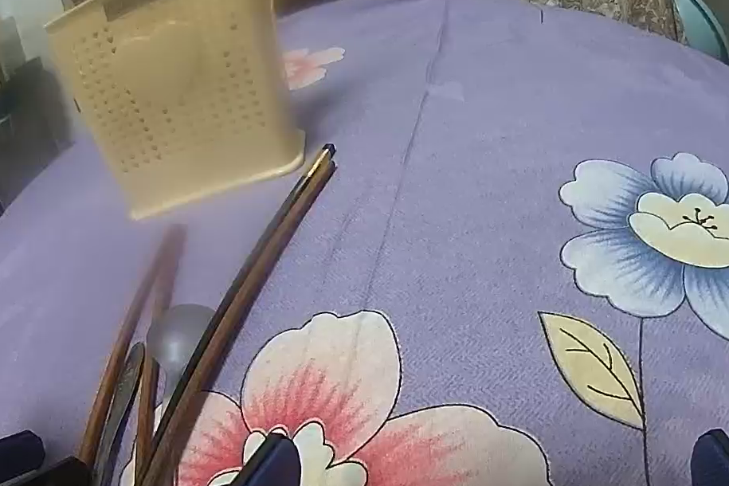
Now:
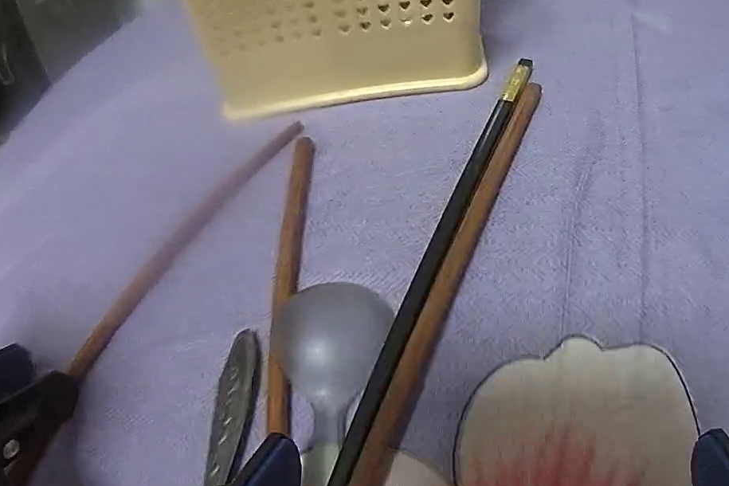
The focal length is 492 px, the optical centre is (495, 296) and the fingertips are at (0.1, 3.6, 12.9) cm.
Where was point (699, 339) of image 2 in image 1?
[411, 302]
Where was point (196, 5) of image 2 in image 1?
[103, 138]
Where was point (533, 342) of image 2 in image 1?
[294, 321]
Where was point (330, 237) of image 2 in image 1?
[187, 282]
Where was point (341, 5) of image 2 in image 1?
[192, 128]
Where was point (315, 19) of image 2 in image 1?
[178, 140]
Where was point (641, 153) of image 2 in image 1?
[396, 193]
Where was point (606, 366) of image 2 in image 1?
[339, 327]
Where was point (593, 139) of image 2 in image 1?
[363, 191]
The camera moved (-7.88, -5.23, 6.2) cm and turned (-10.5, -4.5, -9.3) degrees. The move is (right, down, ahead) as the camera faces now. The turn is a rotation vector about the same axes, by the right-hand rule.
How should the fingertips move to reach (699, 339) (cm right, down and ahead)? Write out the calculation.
Match in image 1: (411, 302)
Lens distortion: small
Without the rotation = (411, 302) rotated by (10.5, 4.5, 9.3) degrees = (457, 201)
Disparity in x = 457 - 699 = -242 px
Pixels from centre = 457 - 495 = -38 px
Depth = (focal length * move right - pixels from centre * move ahead) / disparity = (492 * (-7.88) - (-38) * 6.2) / (-242) = (-3876.96 - (-235.6)) / (-242) = -3641.36 / (-242) = 15.0 cm
Right of the camera ≈ 6.6 cm
Down from the camera ≈ 1.4 cm
Offset = (right, down, depth) - fingertips = (6.6, 1.4, 15.0) - (0.1, 3.6, 12.9) = (6.5, -2.2, 2.1) cm
Between the fingers? no
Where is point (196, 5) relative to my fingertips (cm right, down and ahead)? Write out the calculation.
Match in image 1: (103, 138)
Lens distortion: too large to triangulate
Depth ≈ 15.2 cm
Right of the camera ≈ -12.7 cm
Down from the camera ≈ -12.4 cm
Offset = (right, down, depth) - fingertips = (-12.7, -12.4, 15.2) - (0.1, 3.6, 12.9) = (-12.8, -16.0, 2.3) cm
Between the fingers? no
